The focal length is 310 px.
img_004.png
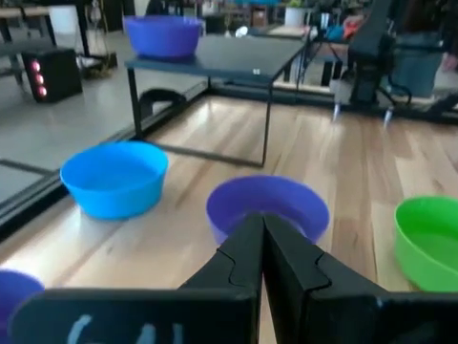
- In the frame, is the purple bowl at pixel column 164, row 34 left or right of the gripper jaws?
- Left.
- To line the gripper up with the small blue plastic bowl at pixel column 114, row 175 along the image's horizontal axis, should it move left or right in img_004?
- Left.
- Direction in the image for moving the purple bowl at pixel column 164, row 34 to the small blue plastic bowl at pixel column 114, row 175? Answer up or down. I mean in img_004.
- Down.
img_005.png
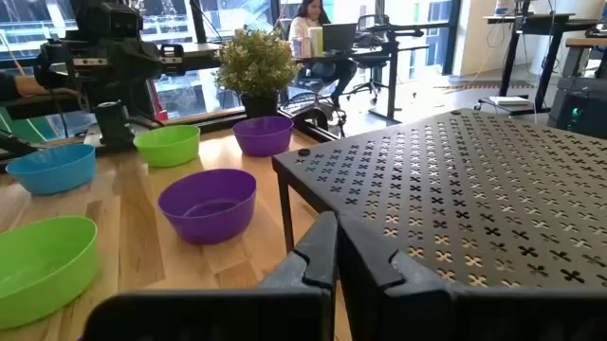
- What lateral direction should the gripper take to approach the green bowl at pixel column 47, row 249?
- Left.
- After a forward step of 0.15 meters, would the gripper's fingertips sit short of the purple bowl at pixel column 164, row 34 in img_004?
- Yes.
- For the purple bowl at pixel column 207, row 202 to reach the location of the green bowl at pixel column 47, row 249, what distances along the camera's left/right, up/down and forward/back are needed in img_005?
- 0.150 meters to the left; 0.044 meters down; 0.092 meters back.
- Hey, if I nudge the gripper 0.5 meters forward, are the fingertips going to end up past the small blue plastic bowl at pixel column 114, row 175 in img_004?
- Yes.
